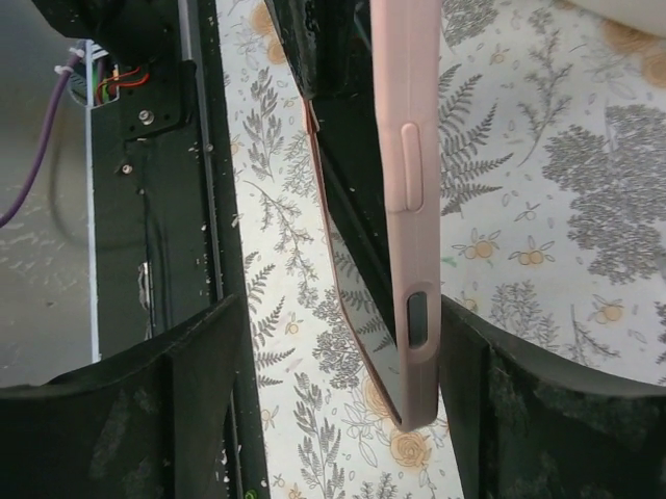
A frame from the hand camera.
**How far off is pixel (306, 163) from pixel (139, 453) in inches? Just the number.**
11.9

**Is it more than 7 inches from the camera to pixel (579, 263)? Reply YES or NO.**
YES

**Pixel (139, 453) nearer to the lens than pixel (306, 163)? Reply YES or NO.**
YES

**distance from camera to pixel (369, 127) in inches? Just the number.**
3.6

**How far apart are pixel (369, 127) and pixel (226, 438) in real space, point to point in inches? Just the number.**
12.6

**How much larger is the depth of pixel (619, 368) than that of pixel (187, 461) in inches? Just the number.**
6.9

